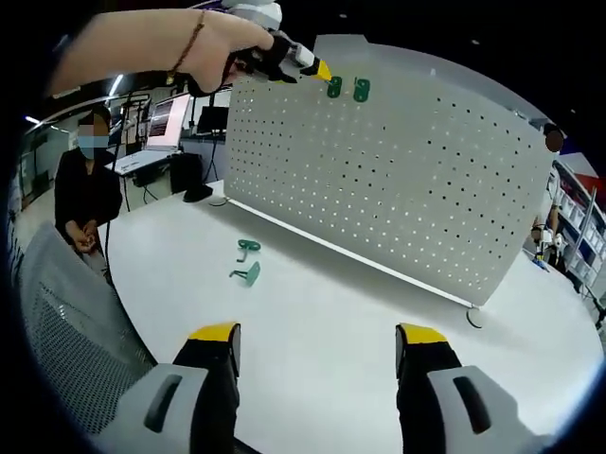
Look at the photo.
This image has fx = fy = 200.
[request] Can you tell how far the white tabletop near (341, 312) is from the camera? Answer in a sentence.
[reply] I'd estimate 275 mm.
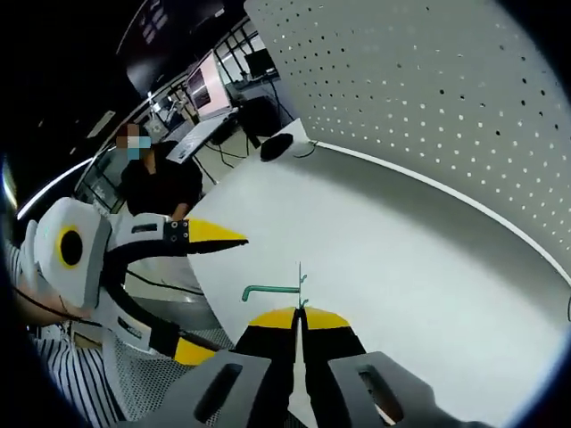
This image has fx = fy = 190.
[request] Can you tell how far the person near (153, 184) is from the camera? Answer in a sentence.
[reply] I'd estimate 675 mm.
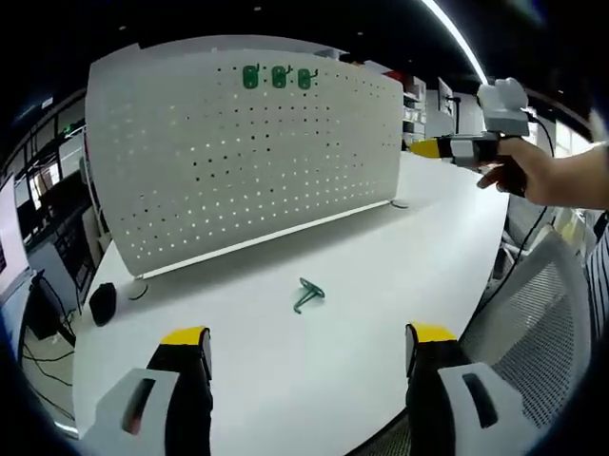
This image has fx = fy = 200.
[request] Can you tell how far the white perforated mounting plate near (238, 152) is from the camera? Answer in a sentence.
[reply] I'd estimate 302 mm.
